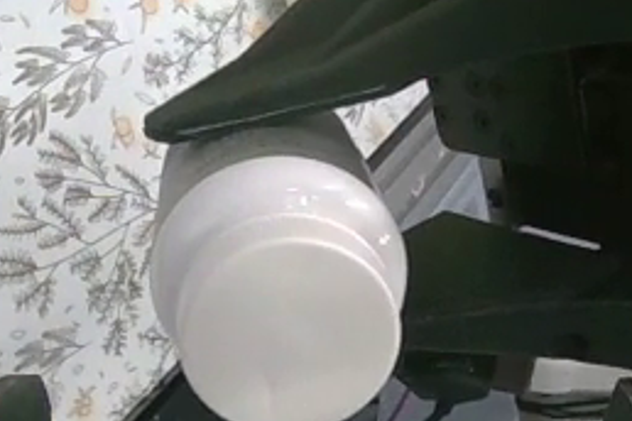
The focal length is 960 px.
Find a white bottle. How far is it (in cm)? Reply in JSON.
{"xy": [282, 265], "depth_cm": 16.1}
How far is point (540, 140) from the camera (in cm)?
22.8
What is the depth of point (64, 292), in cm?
42.1
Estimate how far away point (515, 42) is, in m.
0.183
